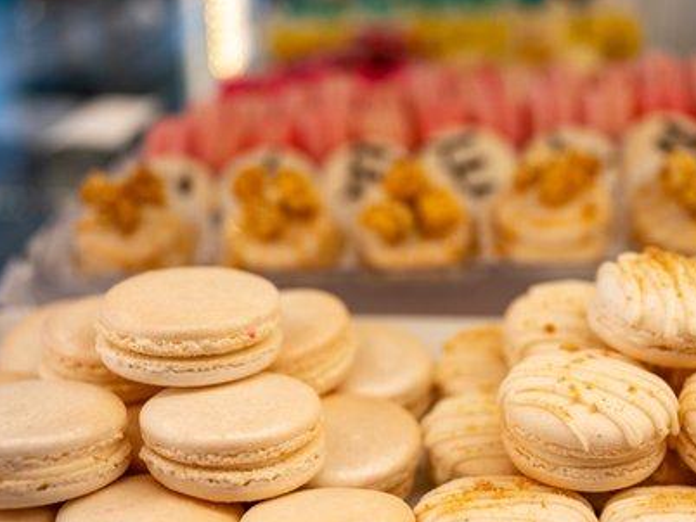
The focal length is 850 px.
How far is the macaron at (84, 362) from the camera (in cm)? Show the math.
Endpoints: (67, 303), (132, 404)
Physical span ~ 3.4 cm
Apparent span = sqrt((132 - 67)**2 + (404 - 303)**2) = 120 px
Depth = focal length * physical span / apparent span = 850 * 3.4 / 120 = 24.1 cm
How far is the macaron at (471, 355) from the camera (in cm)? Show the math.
Endpoints: (484, 323), (484, 392)
Physical span ~ 2.3 cm
Apparent span = 392 - 323 = 69 px
Depth = focal length * physical span / apparent span = 850 * 2.3 / 69 = 28.3 cm
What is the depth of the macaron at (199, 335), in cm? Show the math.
Endpoints: (96, 327), (279, 327)
Physical span ~ 4.8 cm
Apparent span = 279 - 96 = 183 px
Depth = focal length * physical span / apparent span = 850 * 4.8 / 183 = 22.3 cm
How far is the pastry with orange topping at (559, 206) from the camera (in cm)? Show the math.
Endpoints: (490, 207), (613, 207)
Physical span ~ 5.6 cm
Apparent span = 613 - 490 = 123 px
Depth = focal length * physical span / apparent span = 850 * 5.6 / 123 = 38.7 cm
